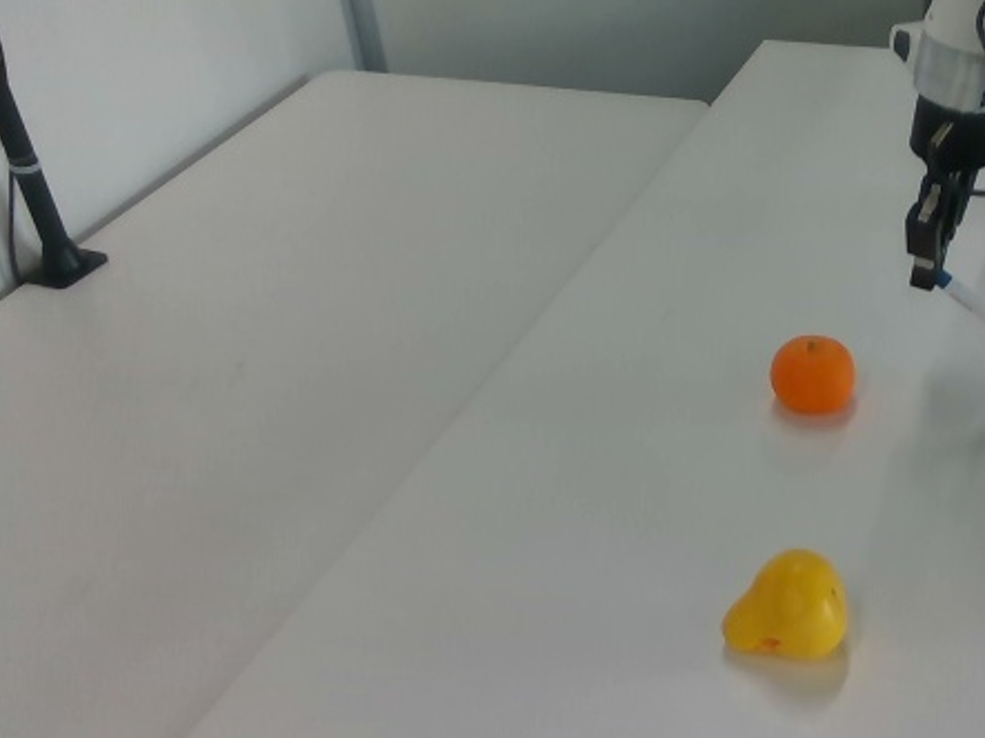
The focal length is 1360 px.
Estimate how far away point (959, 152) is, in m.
1.089
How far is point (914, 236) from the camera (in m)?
1.129
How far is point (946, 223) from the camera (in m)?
1.147
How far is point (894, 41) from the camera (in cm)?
112.9
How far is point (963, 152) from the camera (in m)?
1.090
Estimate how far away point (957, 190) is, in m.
1.127
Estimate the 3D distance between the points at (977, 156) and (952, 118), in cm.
3.7
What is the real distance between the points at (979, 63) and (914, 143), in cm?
9.7
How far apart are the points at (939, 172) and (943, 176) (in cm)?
0.5
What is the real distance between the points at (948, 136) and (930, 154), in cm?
2.3
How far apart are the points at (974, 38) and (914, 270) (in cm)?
22.9
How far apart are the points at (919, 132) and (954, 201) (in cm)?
6.8
